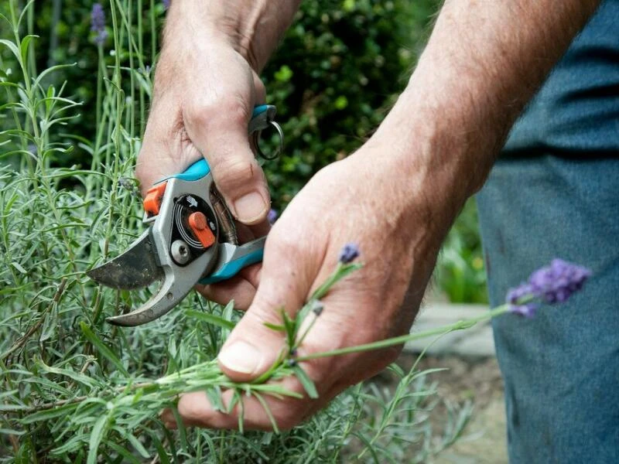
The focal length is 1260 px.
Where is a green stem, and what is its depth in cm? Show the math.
Location: (408, 337)
Edge pixels: (298, 360), (507, 311)
Span in pixels = sqrt((507 - 298)**2 + (360 - 311)**2) = 215 px
Actual span ~ 11.7 cm
Distance = focal length * actual span / span in pixels = 1260 * 11.7 / 215 = 68.6 cm
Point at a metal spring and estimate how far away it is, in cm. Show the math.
Location: (224, 217)
Edge pixels: (213, 187), (234, 244)
Span in pixels = sqrt((234 - 213)**2 + (244 - 187)**2) = 61 px
Actual span ~ 4.5 cm
Distance = focal length * actual span / span in pixels = 1260 * 4.5 / 61 = 93.0 cm
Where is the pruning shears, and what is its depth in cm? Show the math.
Location: (184, 237)
Edge pixels: (116, 323), (275, 110)
Span in pixels = sqrt((275 - 116)**2 + (323 - 110)**2) = 266 px
Actual span ~ 18.5 cm
Distance = focal length * actual span / span in pixels = 1260 * 18.5 / 266 = 87.6 cm
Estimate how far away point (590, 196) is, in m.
1.082
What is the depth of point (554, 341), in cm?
110.2
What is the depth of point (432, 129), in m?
0.817
